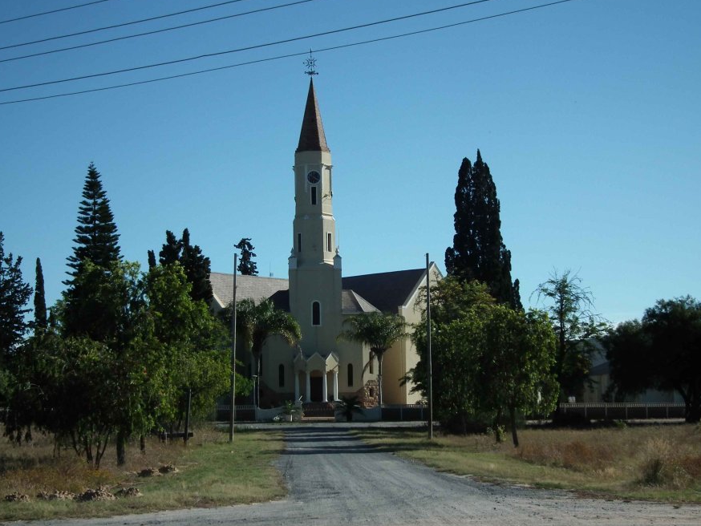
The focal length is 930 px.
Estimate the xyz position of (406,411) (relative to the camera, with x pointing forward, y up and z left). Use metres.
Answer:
(66.66, -10.62, -3.98)

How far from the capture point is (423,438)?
43.8 m

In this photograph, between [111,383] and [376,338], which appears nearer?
[111,383]

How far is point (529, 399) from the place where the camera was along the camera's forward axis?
3795 cm

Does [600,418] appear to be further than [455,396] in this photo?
Yes

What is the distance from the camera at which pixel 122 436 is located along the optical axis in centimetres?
2635

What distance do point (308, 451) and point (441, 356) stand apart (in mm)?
11609

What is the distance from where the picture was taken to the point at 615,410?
206 feet

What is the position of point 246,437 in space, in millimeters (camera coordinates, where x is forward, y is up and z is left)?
(45025, -8405, 5003)

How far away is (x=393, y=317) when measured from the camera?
69.2 meters

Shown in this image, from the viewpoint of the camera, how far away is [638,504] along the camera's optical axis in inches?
666

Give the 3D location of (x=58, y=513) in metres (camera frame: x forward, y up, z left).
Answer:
(16.06, -4.31, 5.02)

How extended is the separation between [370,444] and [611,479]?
17934mm

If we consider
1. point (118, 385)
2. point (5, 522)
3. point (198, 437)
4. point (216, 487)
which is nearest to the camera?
point (5, 522)

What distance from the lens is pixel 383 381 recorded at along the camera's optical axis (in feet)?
252

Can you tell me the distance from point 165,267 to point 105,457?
246 inches

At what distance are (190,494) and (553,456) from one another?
1405 centimetres

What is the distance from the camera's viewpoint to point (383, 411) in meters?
67.0

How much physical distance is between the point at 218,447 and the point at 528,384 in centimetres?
1271

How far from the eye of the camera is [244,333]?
66.6m

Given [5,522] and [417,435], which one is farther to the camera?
[417,435]

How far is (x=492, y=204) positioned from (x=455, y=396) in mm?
30729

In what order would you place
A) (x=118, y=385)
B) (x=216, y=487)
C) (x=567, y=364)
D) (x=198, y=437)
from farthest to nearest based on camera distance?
(x=567, y=364) > (x=198, y=437) > (x=118, y=385) > (x=216, y=487)
